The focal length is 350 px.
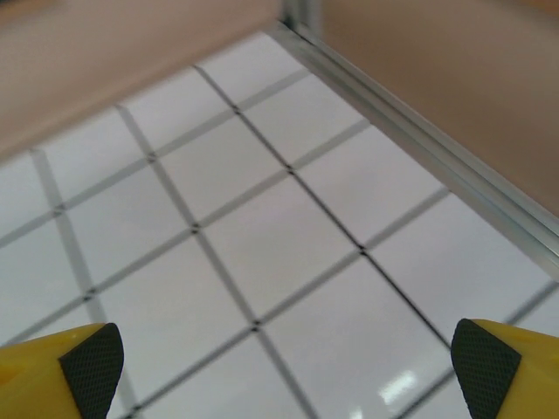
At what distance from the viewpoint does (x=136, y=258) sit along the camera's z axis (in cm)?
29.3

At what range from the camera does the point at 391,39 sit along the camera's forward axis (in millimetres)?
345

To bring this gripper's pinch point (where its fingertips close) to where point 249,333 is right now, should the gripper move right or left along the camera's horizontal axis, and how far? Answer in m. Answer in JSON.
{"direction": "left", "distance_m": 0.024}

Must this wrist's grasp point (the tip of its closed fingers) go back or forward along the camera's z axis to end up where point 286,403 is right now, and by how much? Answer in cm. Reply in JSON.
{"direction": "forward", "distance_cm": 13.3}

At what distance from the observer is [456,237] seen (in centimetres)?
27.0

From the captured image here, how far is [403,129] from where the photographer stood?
32.8 centimetres

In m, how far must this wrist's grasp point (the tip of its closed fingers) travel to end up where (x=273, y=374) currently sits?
0.16

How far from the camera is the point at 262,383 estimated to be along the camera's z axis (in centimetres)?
23.4

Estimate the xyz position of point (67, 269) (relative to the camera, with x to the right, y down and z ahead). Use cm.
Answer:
(-18.2, 4.8, 29.5)

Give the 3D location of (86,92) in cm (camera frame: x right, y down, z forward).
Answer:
(-21.8, -13.7, 38.7)

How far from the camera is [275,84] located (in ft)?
1.25

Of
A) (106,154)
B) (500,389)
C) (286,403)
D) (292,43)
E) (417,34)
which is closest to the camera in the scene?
(500,389)

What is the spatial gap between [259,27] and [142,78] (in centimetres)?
16.1

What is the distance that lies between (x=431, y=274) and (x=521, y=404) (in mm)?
201

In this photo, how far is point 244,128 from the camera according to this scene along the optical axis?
353 millimetres

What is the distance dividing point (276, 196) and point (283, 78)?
15.7cm

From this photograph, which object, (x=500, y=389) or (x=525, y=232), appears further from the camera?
(x=525, y=232)

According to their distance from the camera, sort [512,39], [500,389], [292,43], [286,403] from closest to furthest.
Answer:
[500,389] < [286,403] < [512,39] < [292,43]

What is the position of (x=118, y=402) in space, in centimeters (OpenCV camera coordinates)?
(-11.2, 13.2, 23.8)

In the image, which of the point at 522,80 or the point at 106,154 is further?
the point at 106,154

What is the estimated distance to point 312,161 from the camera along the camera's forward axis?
322mm

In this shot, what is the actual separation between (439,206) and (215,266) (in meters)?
0.19

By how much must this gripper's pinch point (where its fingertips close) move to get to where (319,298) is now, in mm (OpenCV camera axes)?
(28, 29, 166)

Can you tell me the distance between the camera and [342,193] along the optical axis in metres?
0.30

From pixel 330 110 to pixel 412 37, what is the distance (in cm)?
10.0

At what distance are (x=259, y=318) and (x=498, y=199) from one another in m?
0.21
